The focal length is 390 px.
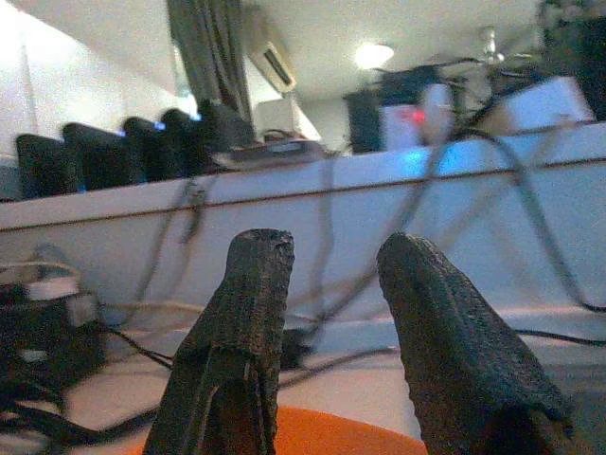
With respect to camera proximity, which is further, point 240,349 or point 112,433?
point 112,433

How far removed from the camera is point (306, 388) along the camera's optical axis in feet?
1.316

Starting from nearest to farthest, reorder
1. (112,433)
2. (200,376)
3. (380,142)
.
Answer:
(200,376) → (112,433) → (380,142)

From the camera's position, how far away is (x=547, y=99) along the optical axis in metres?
0.400

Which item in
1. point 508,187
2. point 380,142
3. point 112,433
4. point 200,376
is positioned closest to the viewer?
point 200,376

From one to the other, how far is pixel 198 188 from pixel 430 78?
33.0 centimetres

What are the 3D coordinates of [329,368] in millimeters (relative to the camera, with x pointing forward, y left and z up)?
(437, -27, -156)

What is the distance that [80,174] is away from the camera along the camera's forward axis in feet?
1.904

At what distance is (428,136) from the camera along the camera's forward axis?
475mm

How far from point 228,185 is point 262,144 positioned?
81mm

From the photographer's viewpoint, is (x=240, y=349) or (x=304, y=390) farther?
(x=304, y=390)

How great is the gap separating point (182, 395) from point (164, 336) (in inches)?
19.69

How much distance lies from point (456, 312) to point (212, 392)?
0.042 metres

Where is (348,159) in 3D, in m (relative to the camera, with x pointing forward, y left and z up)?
(0.450, -0.050, 0.083)

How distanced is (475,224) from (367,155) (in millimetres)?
143

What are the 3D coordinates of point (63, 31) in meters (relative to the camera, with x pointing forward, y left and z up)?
(0.823, 0.523, 0.430)

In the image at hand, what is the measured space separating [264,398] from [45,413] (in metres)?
0.408

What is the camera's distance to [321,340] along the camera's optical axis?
47.4cm

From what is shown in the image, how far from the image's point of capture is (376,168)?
0.443 m

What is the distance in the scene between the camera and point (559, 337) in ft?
1.385

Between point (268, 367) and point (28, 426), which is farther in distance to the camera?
point (28, 426)

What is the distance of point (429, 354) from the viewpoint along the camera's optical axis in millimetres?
70

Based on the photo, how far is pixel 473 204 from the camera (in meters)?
0.426
